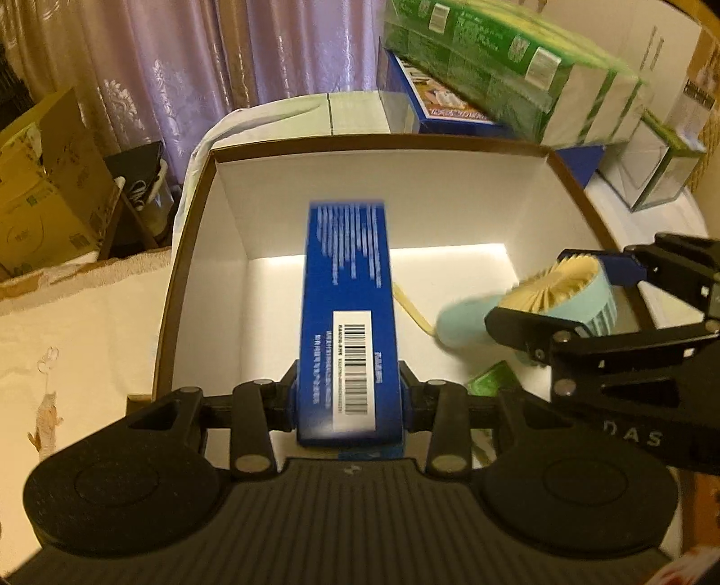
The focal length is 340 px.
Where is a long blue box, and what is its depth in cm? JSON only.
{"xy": [348, 376], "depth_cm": 11.5}
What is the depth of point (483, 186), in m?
0.25
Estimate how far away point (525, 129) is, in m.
0.24
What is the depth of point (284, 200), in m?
0.24
